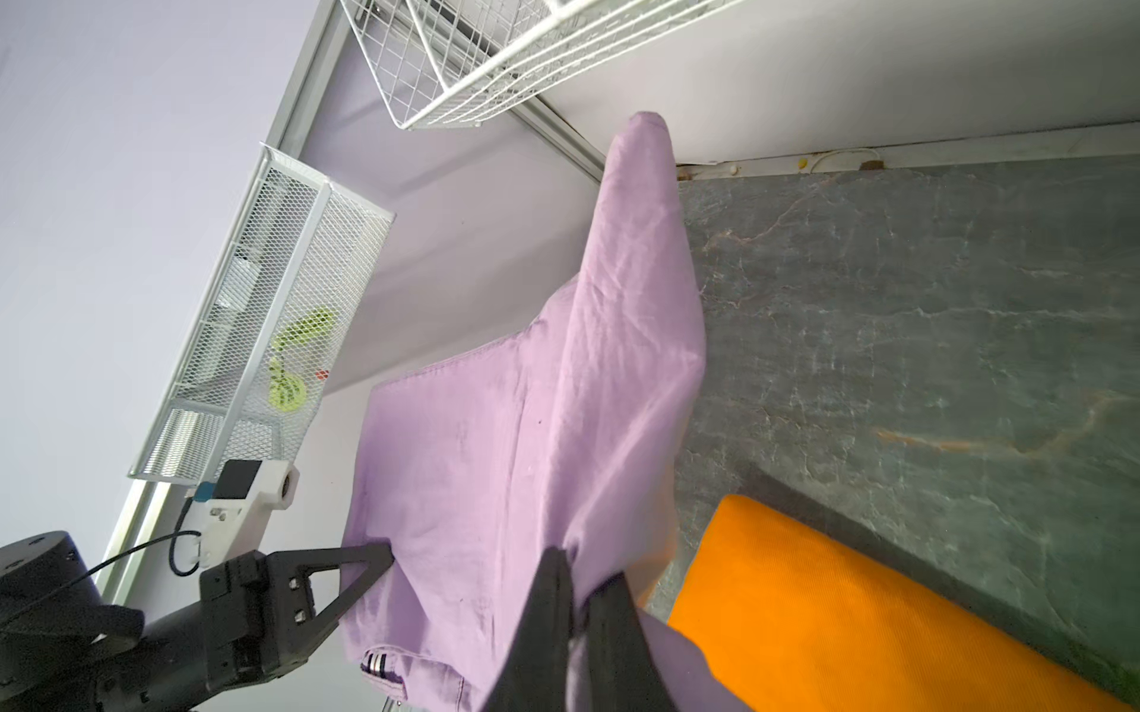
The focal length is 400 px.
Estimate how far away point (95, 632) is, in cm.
22.4
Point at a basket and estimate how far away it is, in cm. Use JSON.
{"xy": [306, 241], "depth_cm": 33.0}
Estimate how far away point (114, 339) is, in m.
0.39
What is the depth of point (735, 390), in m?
0.36
